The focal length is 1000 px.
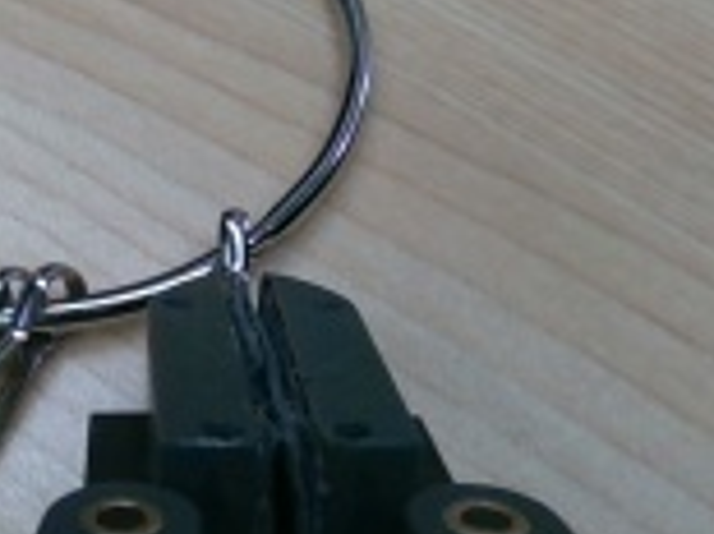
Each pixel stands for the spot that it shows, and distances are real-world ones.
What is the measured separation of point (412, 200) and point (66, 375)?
50mm

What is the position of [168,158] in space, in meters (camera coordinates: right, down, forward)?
(-0.025, -0.014, 0.131)

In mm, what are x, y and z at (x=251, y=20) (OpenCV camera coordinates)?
(-16, -35, 145)

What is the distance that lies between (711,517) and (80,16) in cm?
10.3

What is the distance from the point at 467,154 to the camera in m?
0.140

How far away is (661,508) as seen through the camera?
120 millimetres

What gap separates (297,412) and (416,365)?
4.1 cm

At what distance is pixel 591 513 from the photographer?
4.67 inches

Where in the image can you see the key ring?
(43, 75)

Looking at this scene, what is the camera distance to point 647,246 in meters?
0.137

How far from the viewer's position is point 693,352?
5.16 inches

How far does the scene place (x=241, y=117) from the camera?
0.448ft

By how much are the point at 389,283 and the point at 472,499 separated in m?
0.055

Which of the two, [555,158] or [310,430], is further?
[555,158]

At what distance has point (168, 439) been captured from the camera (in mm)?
77

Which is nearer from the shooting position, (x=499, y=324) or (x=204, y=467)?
(x=204, y=467)

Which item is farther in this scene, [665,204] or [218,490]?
[665,204]

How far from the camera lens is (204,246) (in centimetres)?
12.6
